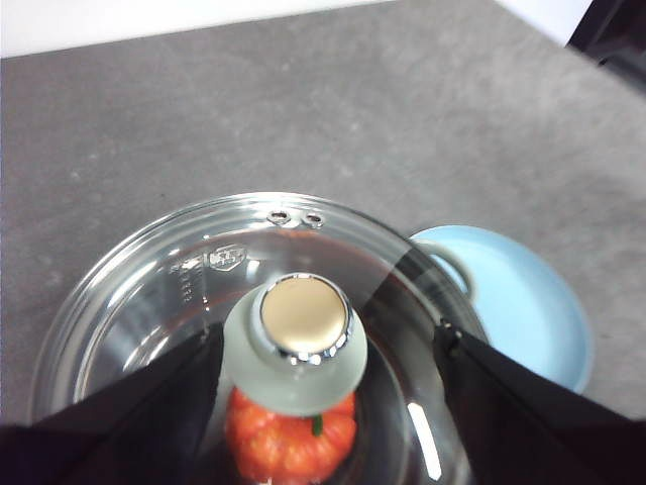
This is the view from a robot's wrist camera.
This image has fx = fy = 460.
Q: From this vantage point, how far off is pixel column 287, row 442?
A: Somewhere near 256 mm.
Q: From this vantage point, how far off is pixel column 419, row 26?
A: Somewhere near 830 mm.
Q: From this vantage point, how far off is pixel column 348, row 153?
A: Somewhere near 575 mm.
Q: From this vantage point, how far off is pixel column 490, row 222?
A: Somewhere near 546 mm.
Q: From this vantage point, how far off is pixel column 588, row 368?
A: Somewhere near 418 mm.
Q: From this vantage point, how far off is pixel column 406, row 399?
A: Somewhere near 312 mm.
